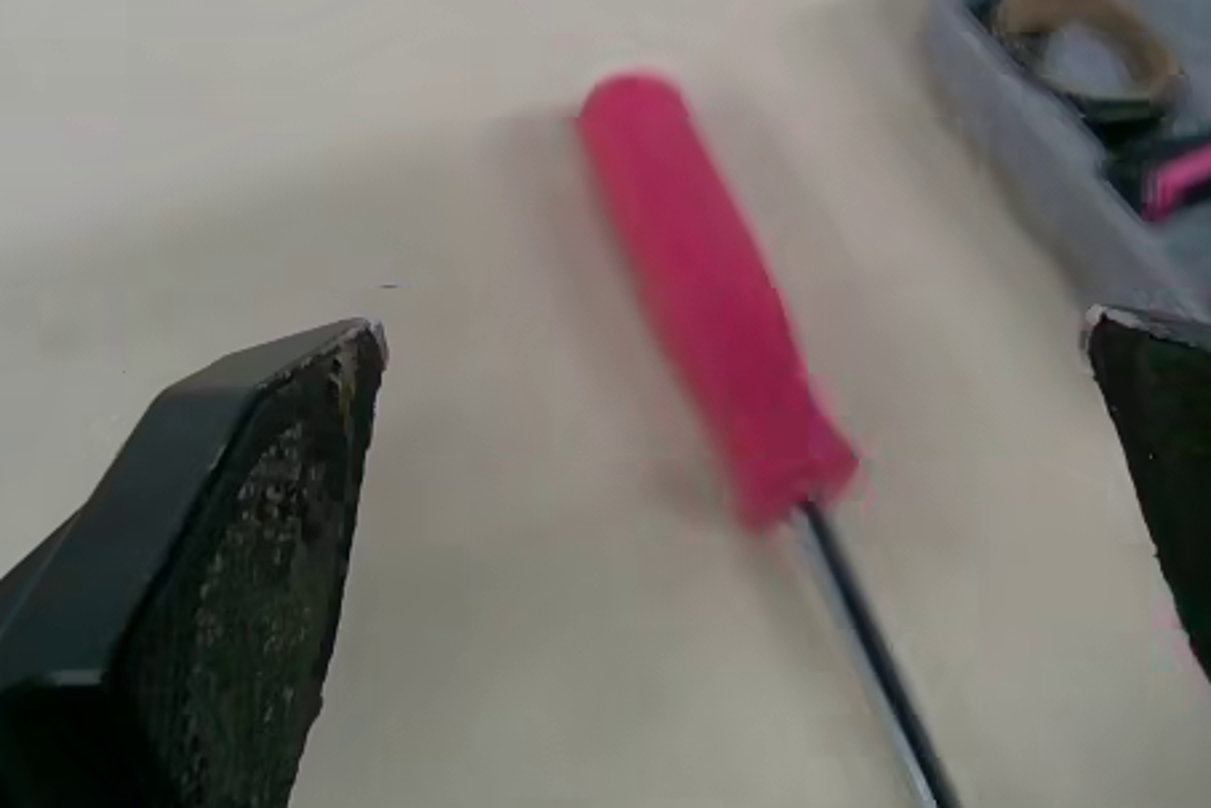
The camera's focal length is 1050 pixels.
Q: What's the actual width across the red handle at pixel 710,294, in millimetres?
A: Looks like 22 mm.
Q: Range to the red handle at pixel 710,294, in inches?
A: Maybe 7 in.
